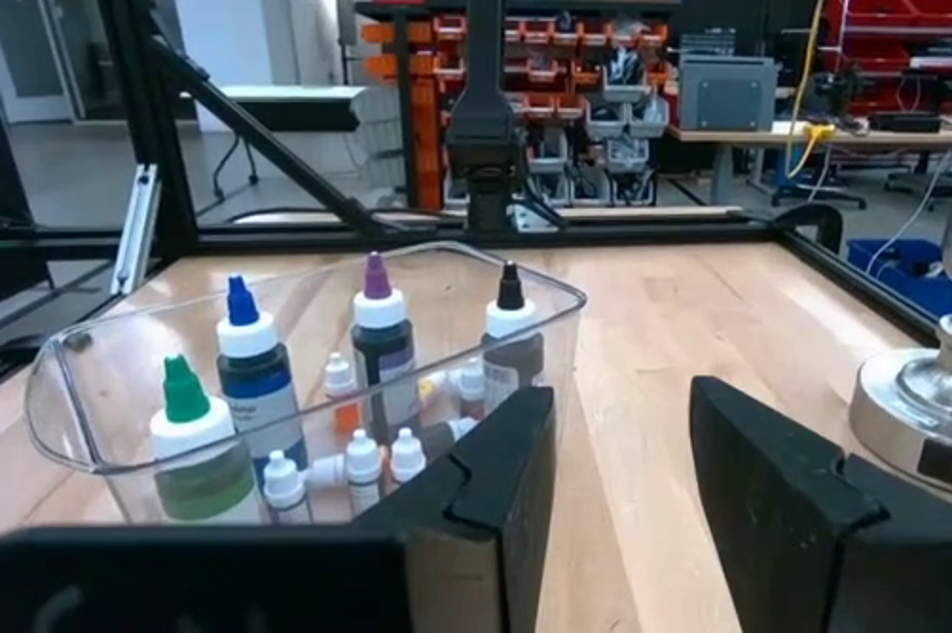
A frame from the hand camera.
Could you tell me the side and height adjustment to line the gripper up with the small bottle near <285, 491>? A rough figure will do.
left: 13 cm, down: 11 cm

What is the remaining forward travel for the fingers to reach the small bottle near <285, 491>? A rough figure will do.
11 cm

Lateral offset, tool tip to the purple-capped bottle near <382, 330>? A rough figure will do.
left: 10 cm

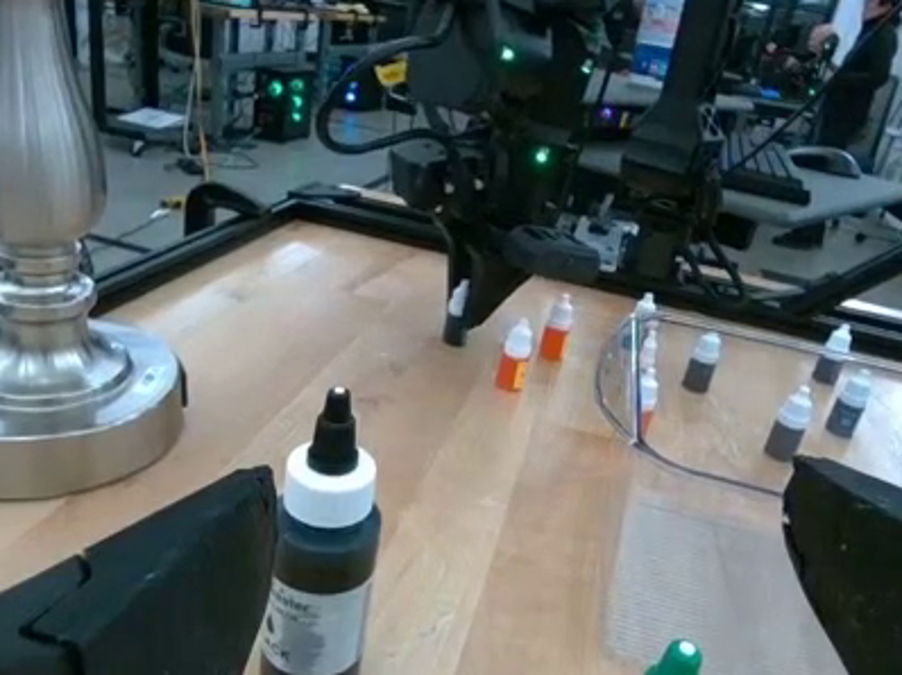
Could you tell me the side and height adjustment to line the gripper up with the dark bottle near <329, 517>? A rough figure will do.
left: 5 cm, down: 7 cm

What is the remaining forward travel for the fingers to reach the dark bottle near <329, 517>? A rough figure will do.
9 cm

